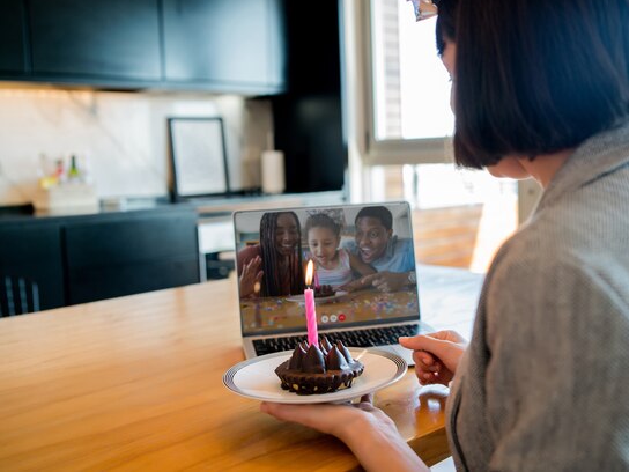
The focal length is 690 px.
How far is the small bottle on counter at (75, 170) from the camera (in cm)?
349.8
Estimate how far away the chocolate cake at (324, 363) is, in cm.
93.2
